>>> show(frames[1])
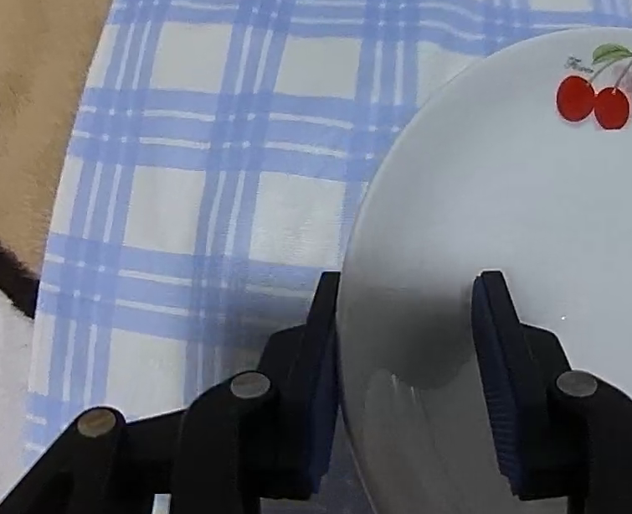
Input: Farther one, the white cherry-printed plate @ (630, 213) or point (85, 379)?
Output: point (85, 379)
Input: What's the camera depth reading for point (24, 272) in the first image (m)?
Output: ~0.172 m
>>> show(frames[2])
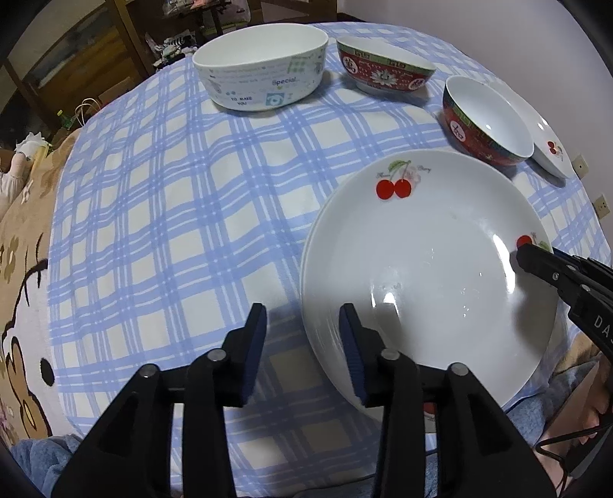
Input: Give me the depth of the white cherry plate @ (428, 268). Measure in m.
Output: ~0.144 m
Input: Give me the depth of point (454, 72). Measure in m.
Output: ~0.236 m
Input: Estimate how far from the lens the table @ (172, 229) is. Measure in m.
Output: ~0.176 m
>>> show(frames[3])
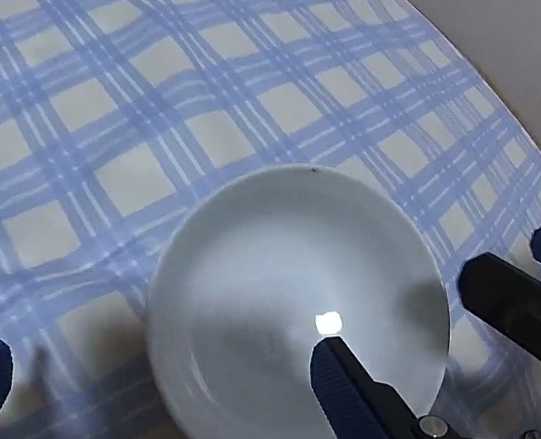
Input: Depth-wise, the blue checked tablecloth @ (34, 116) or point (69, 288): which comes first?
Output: point (69, 288)
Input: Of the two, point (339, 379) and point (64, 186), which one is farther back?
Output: point (64, 186)
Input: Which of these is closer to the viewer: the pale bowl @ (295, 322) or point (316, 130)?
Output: the pale bowl @ (295, 322)
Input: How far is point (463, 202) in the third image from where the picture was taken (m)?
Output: ~0.247 m
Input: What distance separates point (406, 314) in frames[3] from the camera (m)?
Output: ~0.161 m
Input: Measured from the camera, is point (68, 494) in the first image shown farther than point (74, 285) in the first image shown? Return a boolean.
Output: false
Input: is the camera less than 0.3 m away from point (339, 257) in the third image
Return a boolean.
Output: true
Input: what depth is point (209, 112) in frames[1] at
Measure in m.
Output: ~0.177 m
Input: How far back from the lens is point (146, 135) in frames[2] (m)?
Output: ~0.224 m
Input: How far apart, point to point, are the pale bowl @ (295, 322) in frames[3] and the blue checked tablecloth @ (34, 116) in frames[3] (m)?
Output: ~0.164 m
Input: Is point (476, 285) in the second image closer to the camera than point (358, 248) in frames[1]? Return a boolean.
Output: false
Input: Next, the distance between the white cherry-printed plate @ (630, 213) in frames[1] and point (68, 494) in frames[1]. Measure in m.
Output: ~0.160 m
